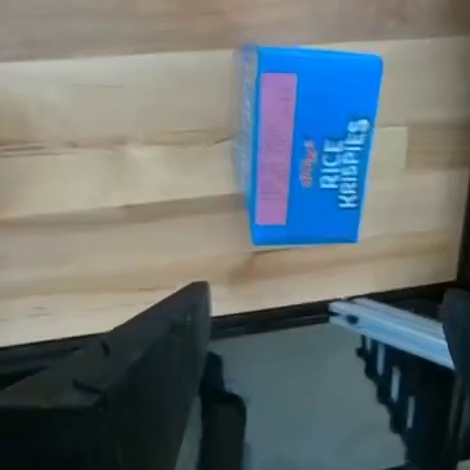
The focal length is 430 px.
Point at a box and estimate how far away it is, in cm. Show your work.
Position in the image: (308, 86)
Opposite edges: (305, 243), (310, 49)
Span in the image = √((310 − 305)² + (243 − 49)²) = 194 px
True span ≈ 7.8 cm
Depth = focal length × true span / span in the image = 430 × 7.8 / 194 = 17.3 cm
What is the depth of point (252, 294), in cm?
32.1
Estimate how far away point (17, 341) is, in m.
0.30
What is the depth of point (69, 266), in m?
0.29
